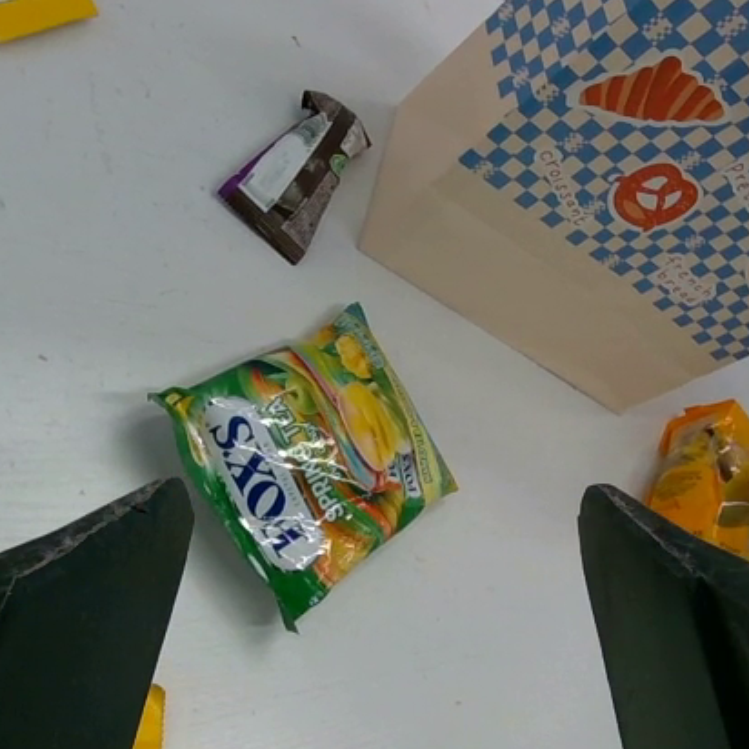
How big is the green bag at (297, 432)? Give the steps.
True span ~ 12.4 cm
Edges: (255, 356), (365, 556)
Apparent span = sqrt((365 - 255)**2 + (556 - 356)**2) = 228 px
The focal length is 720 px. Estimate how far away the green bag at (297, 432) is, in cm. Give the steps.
Depth = focal length * true span / apparent span = 720 * 12.4 / 228 = 39.2 cm
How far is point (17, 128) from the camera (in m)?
0.364
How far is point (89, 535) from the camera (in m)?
0.109
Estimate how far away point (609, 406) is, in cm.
61.9
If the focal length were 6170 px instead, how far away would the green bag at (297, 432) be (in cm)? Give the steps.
Depth = focal length * true span / apparent span = 6170 * 12.4 / 228 = 335.6 cm
